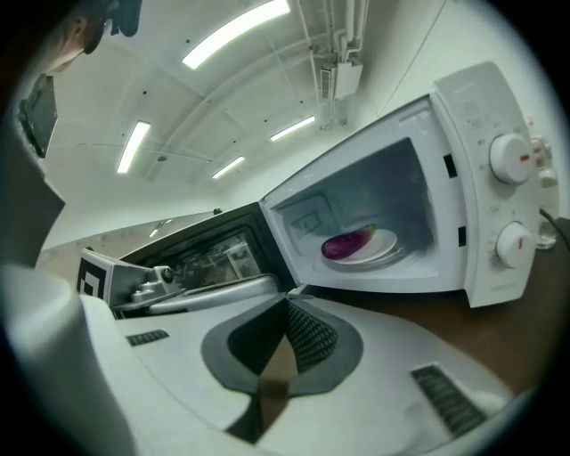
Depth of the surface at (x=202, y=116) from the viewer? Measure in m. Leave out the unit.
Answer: 2.037
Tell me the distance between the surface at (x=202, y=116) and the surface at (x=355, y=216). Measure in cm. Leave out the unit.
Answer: 335.2
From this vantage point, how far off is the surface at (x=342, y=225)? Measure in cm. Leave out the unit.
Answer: 47.2
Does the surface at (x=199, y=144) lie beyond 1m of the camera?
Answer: yes
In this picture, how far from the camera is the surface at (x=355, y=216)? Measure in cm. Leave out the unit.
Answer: 43.6
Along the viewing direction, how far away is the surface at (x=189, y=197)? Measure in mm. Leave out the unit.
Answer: 3690
